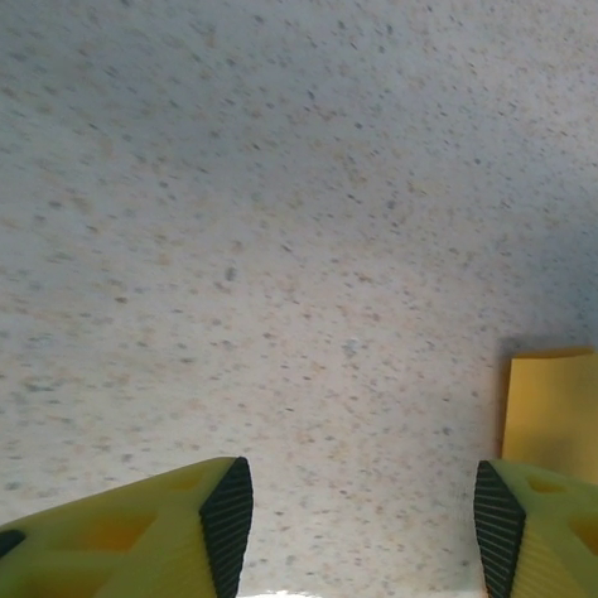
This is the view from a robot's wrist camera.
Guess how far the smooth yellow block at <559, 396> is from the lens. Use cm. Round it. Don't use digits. twenty-seven centimetres
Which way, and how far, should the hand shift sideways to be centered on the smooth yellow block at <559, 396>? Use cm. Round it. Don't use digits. right eleven centimetres
